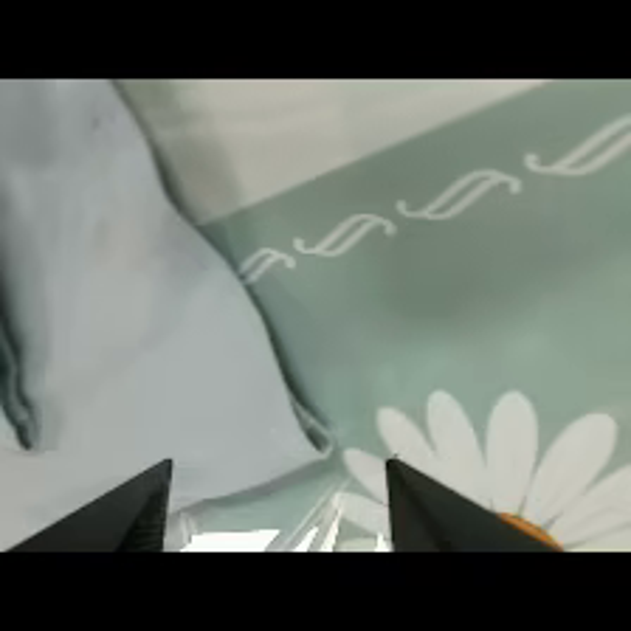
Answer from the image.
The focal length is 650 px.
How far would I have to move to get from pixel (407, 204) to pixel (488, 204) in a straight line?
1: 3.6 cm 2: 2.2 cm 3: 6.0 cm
2
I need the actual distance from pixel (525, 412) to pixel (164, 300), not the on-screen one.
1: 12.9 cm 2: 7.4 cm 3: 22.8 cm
1
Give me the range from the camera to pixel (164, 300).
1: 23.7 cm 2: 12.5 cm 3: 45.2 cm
1
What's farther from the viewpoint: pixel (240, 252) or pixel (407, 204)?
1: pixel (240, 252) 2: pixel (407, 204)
1
